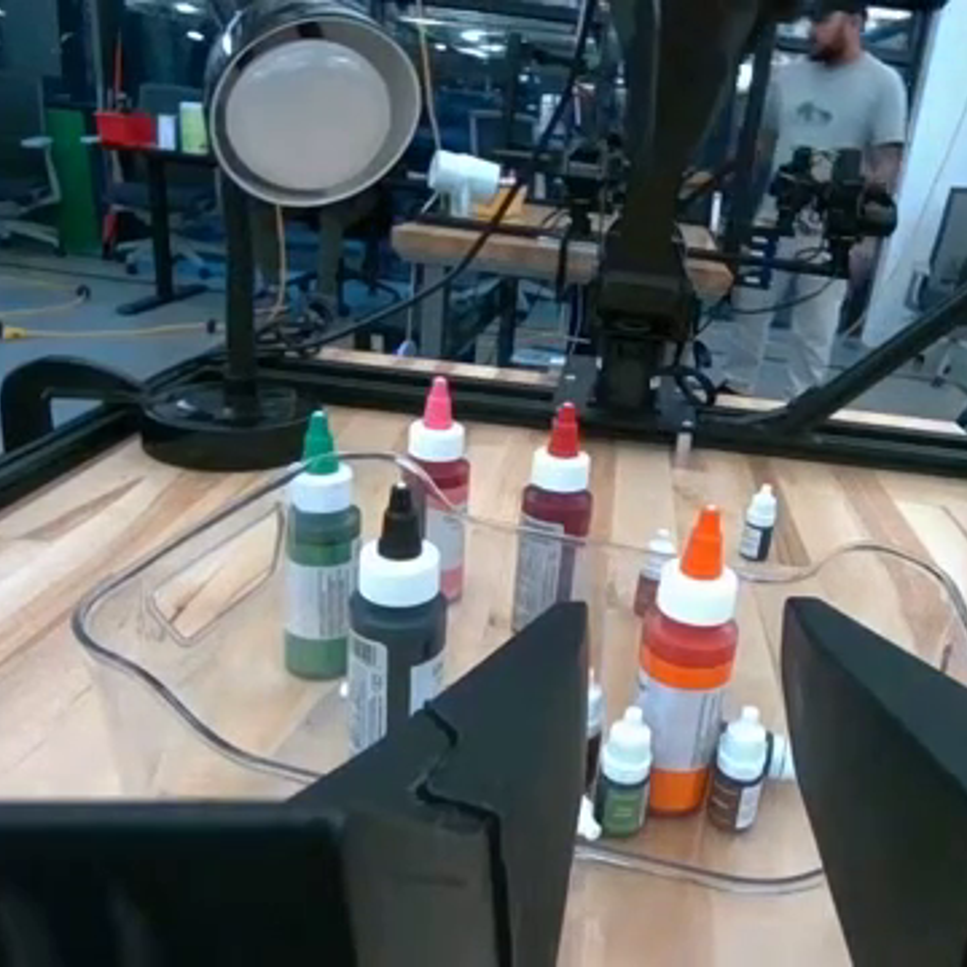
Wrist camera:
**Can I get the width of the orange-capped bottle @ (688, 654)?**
approx. 3.4cm

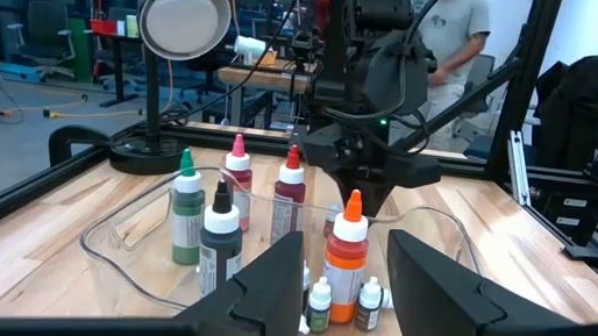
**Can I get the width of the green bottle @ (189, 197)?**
approx. 3.0cm

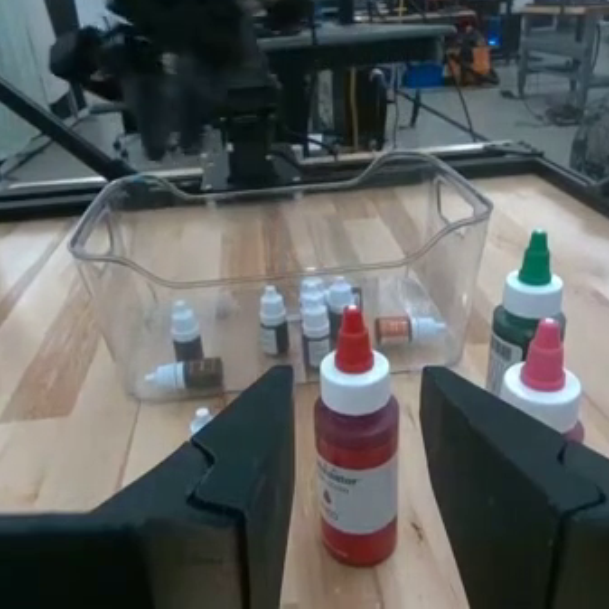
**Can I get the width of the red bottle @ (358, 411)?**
approx. 3.2cm

